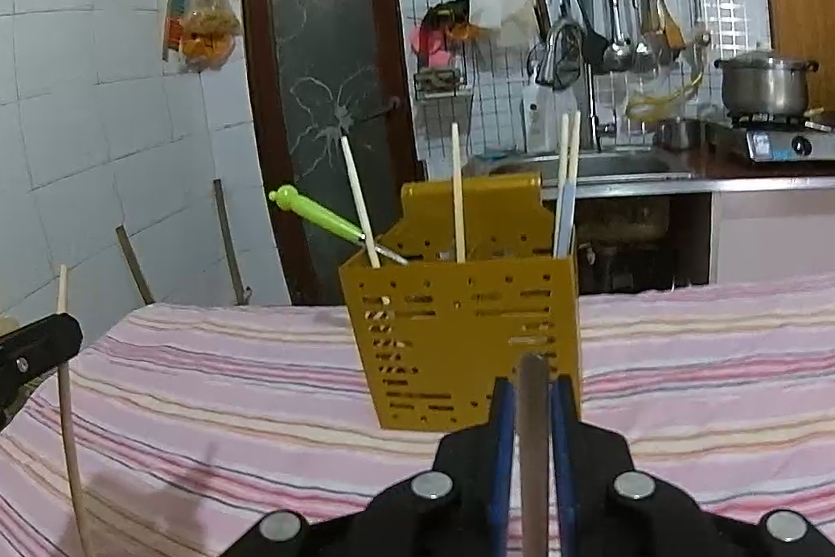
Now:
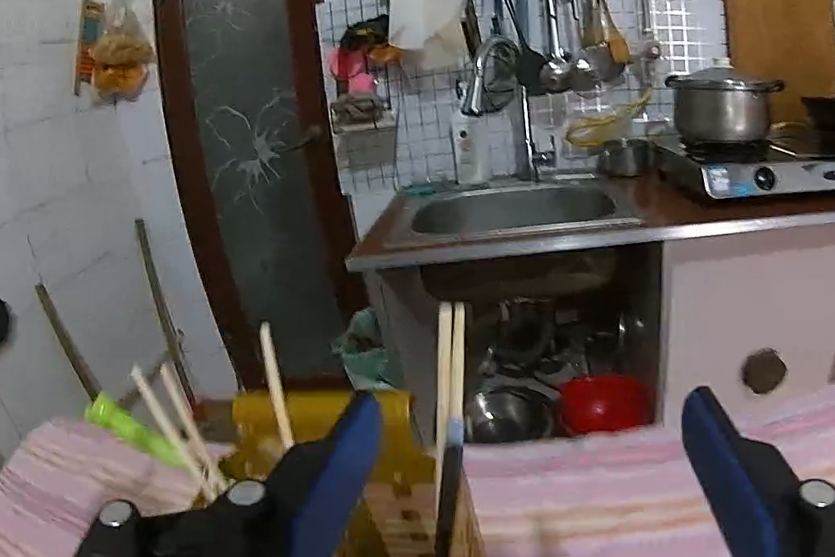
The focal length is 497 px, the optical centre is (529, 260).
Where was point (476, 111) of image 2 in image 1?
[549, 81]
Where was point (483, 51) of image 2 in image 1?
[553, 32]
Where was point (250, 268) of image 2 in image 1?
hidden
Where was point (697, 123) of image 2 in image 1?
[741, 97]
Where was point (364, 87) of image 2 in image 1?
[443, 62]
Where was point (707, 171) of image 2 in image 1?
[750, 137]
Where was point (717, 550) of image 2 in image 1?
[756, 347]
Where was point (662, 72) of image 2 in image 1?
[712, 57]
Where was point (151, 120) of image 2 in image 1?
[235, 88]
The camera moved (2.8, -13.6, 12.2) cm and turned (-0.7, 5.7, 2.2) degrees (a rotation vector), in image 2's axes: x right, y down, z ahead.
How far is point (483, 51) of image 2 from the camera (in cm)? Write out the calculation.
Match in image 1: (553, 32)
Lens distortion: too large to triangulate
Estimated depth ≈ 111.6 cm
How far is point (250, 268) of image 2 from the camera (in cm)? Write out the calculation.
Match in image 1: hidden, so can't triangulate
Estimated depth ≈ 153.1 cm
